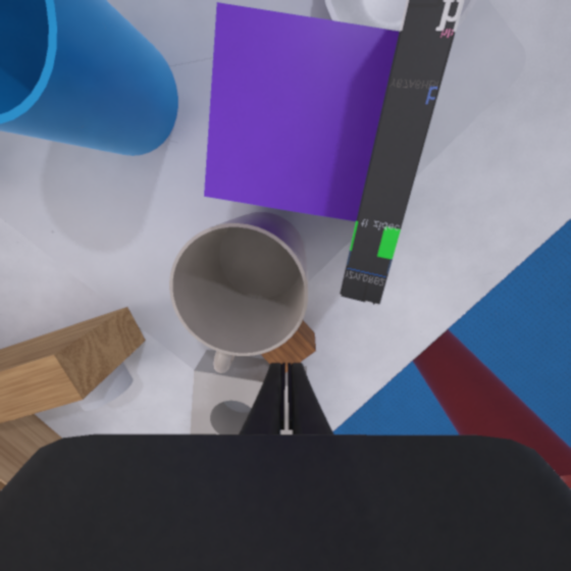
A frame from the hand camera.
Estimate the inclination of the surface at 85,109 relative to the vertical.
0°
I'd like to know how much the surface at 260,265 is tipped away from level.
0°
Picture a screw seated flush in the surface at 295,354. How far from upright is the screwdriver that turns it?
0°
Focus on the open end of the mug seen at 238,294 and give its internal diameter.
0.069 m
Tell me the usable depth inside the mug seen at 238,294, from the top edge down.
0.086 m
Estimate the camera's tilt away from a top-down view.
18°
